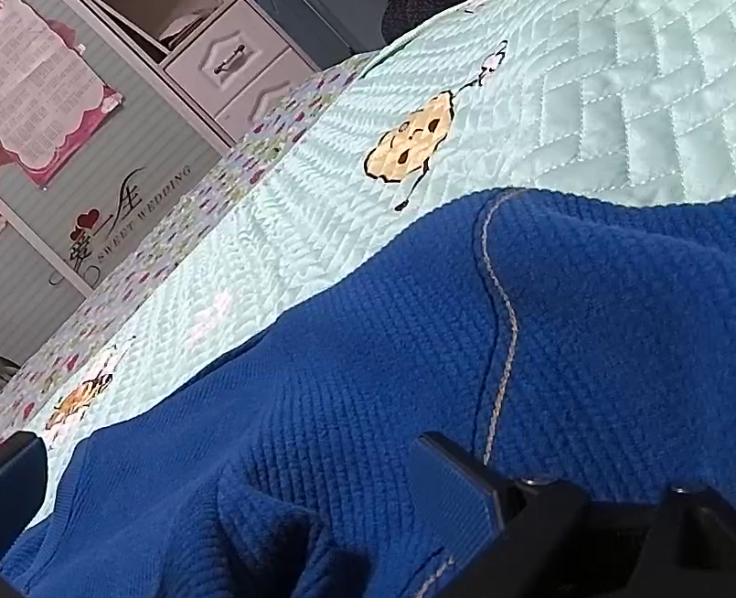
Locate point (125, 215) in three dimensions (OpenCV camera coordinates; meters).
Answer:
(-0.831, -0.291, 2.269)

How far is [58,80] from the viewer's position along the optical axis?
2.13m

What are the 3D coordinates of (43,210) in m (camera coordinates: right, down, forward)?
(-1.126, -0.311, 2.210)

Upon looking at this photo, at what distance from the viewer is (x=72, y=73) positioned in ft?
7.03

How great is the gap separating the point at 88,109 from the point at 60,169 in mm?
234

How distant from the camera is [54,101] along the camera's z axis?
2.15 metres

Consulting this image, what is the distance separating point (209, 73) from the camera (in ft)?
7.47

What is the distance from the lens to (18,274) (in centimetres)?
223.0

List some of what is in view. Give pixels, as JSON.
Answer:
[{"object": "quilt", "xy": [688, 35]}, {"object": "garment", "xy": [551, 382]}]

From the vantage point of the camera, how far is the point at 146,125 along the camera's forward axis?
7.336ft

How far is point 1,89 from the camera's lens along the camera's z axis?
2.09 metres

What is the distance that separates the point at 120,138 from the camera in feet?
7.29
